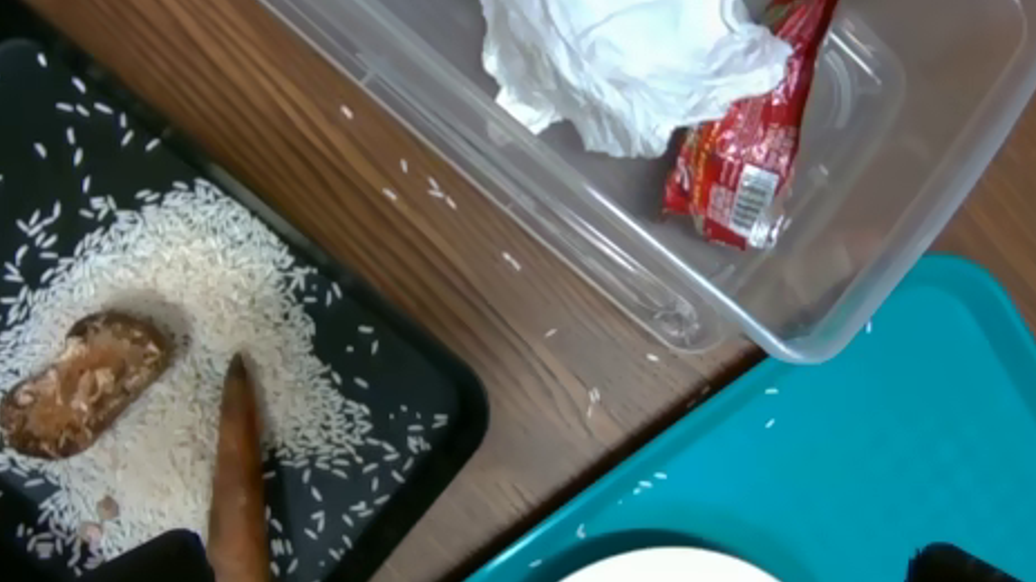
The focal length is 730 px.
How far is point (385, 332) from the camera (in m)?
0.323
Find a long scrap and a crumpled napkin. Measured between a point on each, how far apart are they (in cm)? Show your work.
Long scrap: pixel (240, 504), depth ≈ 29.4 cm
Crumpled napkin: pixel (605, 23), depth ≈ 30.0 cm
Offset in the image plane ≈ 24.7 cm
Depth offset = 30.0 − 29.4 = 0.6 cm
Total distance = √(offset in the image plane² + depth offset²) = √(24.7² + 0.6²) = 24.7 cm
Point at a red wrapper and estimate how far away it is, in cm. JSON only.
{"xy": [750, 124], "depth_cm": 33.0}
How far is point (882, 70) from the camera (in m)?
0.362
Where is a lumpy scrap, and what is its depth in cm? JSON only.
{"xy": [86, 377], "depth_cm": 27.9}
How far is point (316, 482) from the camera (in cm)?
31.7
